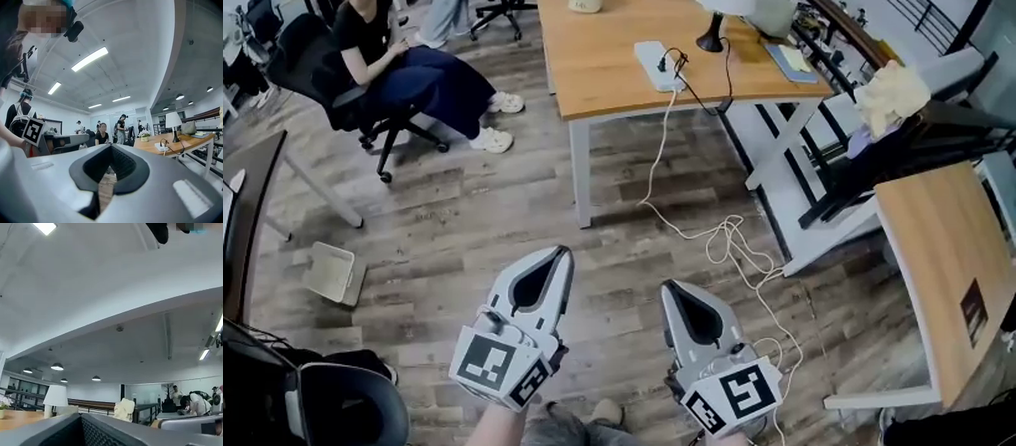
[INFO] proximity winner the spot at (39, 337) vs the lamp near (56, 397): The lamp near (56, 397)
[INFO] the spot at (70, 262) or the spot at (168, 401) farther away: The spot at (168, 401)
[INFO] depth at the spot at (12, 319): 3.42 m
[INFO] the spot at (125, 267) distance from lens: 2.14 m
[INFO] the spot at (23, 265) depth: 2.16 m
